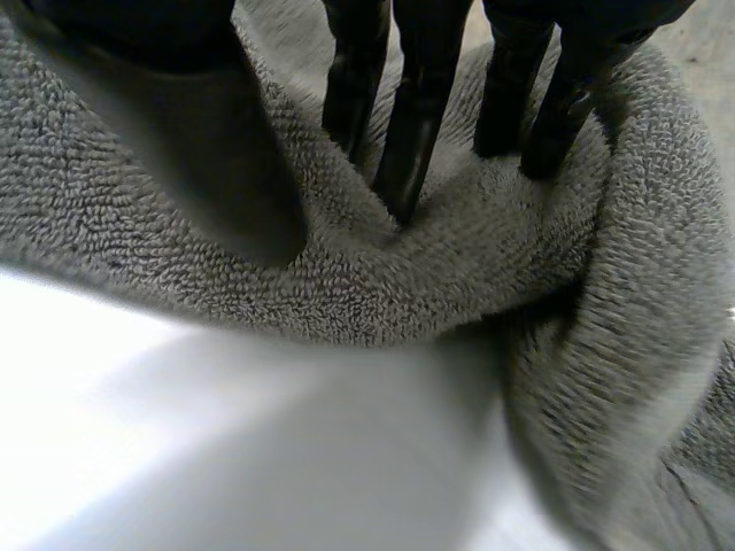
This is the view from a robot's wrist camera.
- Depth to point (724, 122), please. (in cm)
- around 48.1 cm
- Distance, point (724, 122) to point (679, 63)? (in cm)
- around 8.1 cm
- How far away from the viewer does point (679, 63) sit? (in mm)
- around 495 mm
